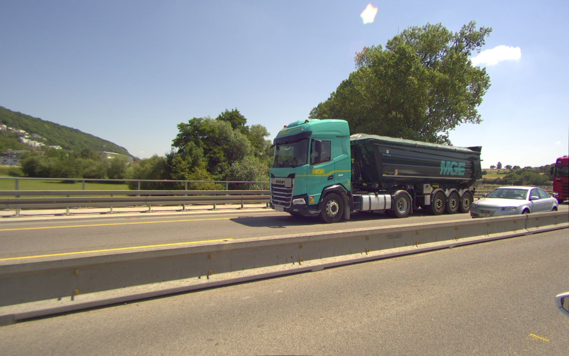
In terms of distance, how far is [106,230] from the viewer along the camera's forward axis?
777cm

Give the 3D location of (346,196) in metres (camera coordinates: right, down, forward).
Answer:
(2.27, 0.60, 11.07)

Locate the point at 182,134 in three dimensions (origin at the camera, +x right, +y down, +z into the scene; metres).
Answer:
(-18.27, -7.63, 51.31)

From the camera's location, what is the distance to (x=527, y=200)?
433 inches

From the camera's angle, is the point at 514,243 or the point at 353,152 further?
the point at 353,152

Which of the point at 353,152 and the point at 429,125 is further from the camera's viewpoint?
the point at 429,125

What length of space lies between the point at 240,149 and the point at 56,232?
4837cm

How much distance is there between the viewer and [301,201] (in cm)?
1052

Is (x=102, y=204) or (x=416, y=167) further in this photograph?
(x=416, y=167)

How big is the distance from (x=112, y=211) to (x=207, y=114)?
4640cm

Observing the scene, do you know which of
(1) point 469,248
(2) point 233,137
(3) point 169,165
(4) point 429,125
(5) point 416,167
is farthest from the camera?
(2) point 233,137

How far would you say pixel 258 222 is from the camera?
962cm

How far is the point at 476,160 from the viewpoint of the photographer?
15593mm

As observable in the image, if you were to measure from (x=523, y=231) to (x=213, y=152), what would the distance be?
4779 cm

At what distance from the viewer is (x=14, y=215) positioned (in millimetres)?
9415

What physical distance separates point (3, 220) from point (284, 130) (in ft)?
30.9

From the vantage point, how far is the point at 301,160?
33.3 feet

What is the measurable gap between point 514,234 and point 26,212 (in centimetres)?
1550

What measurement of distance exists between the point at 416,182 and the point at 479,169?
14.3 feet

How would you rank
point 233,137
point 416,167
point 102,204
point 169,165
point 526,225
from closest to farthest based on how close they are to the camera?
point 526,225
point 102,204
point 416,167
point 169,165
point 233,137

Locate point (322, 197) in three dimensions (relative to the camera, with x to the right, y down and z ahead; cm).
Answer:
(126, 59, 1020)

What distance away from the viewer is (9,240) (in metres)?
6.40

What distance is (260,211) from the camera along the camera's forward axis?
1291 cm
